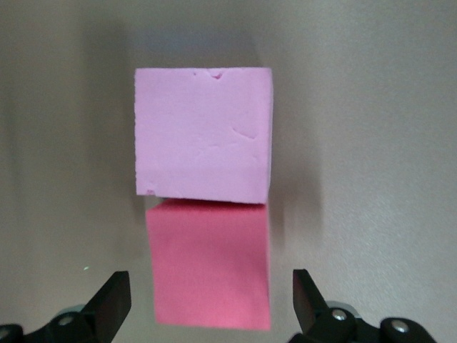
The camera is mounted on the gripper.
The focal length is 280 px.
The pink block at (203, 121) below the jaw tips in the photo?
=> No
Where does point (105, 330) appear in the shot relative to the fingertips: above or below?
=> Below
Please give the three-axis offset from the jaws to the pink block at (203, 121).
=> Left 0.1 centimetres, up 8.7 centimetres, back 3.0 centimetres
